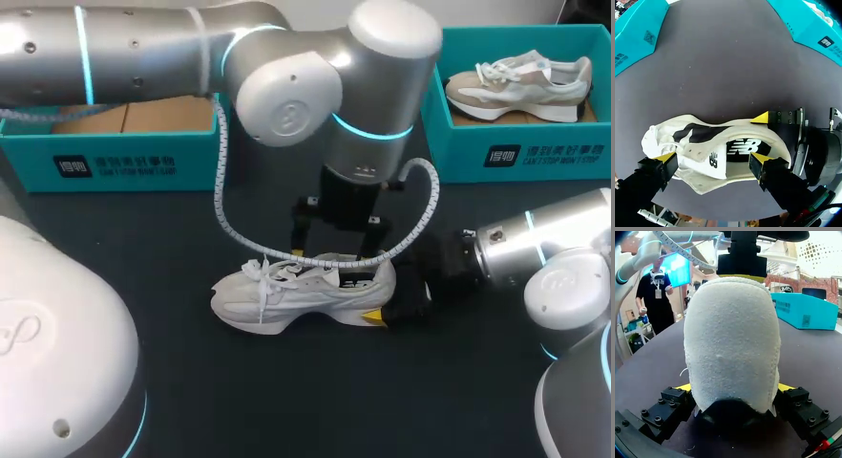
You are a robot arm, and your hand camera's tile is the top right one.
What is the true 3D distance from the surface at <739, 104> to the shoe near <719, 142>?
Approximately 108 mm.
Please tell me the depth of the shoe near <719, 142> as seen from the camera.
Approximately 112 mm.
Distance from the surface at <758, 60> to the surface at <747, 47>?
Approximately 40 mm.
